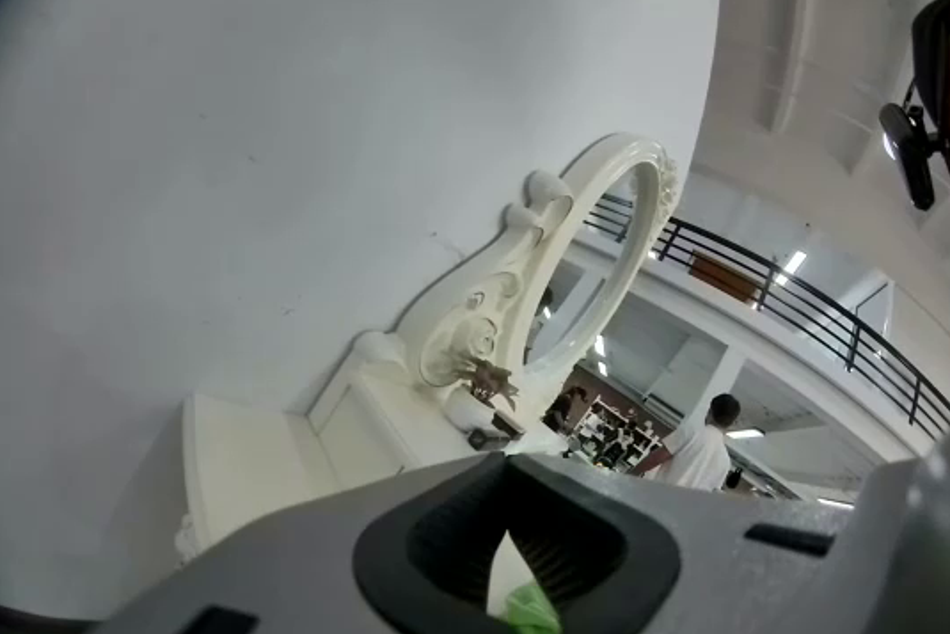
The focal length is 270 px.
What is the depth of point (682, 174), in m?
0.927
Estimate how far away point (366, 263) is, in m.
0.230
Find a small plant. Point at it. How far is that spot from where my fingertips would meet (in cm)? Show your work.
Where the fingertips would meet: pixel (524, 446), depth ~ 11.0 cm
Small plant: pixel (485, 379), depth ~ 31.3 cm
Ahead = object depth - fingertip depth = 31.3 - 11.0 = 20.3 cm
Right of the fingertips ~ -3.2 cm
Down from the fingertips ~ 1.3 cm
Distance = sqrt(ahead**2 + right**2 + down**2) = sqrt(20.3**2 + (-3.2)**2 + 1.3**2) = 20.6 cm
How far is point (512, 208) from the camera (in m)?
0.324
